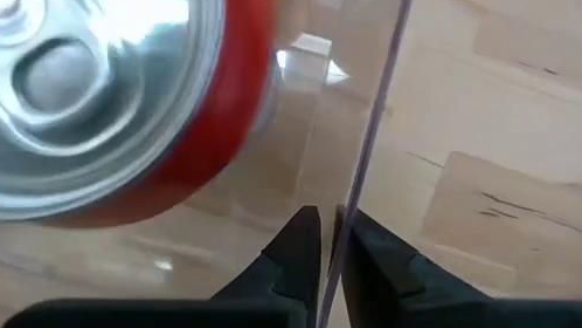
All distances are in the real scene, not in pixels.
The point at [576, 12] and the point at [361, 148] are 114 millimeters apart.
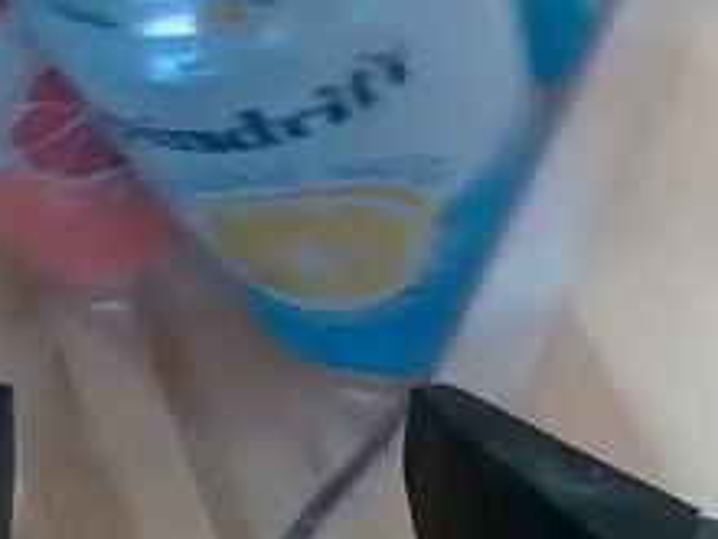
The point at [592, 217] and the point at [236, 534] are 98 millimeters apart.
